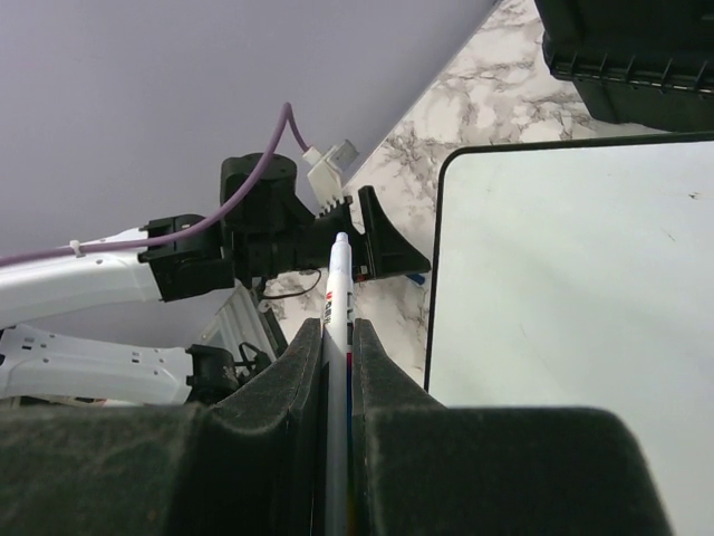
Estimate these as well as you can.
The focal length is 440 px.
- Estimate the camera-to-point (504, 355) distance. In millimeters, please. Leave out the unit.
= 338
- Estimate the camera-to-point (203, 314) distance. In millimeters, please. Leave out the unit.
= 860
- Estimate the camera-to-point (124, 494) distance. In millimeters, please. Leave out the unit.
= 30
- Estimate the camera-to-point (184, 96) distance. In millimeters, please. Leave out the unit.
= 643
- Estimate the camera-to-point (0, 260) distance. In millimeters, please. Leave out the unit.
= 391
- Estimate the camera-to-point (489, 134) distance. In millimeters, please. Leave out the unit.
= 598
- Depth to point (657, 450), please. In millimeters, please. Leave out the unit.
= 264
